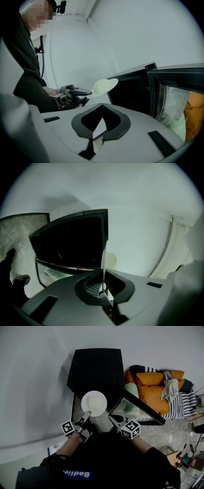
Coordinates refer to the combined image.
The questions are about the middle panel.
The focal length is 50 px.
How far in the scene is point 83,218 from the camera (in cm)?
20.1

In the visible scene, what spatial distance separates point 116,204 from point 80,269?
2.635 ft

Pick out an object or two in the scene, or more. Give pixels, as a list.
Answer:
- plate [103, 261]

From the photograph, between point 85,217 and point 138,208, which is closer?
point 85,217

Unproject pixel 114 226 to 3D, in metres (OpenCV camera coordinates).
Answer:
(0.166, -0.260, 0.638)

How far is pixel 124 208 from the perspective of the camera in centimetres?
51.8

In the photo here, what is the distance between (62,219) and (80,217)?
106 millimetres

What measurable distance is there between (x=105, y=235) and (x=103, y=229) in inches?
1.11

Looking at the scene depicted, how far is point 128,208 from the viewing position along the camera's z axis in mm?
521

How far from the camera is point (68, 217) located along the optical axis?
7.41 inches

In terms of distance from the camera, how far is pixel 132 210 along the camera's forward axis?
52.9cm

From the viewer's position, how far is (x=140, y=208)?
19.65 inches

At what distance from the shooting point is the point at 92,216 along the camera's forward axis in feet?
0.643

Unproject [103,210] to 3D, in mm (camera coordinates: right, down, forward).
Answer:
(4, -149, 183)

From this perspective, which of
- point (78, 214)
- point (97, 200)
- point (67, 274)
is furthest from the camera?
point (97, 200)

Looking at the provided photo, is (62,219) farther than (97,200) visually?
No

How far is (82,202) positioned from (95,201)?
0.556 feet

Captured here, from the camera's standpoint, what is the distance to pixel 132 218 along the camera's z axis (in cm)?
58.9
